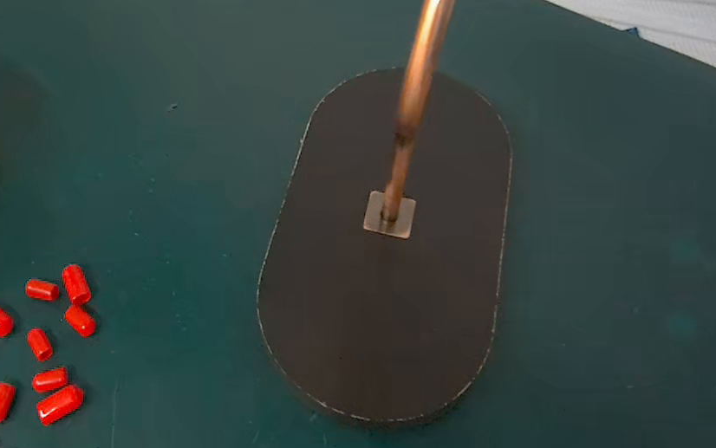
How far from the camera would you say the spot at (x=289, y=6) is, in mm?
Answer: 489 millimetres
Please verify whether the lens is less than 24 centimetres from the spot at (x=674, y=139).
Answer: nope
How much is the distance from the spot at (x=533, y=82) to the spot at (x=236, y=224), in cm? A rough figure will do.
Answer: 23 centimetres
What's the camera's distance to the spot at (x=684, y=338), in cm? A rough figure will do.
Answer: 37 centimetres
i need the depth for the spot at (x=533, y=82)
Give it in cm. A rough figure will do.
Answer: 46 centimetres
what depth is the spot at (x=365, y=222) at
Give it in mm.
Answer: 360 millimetres
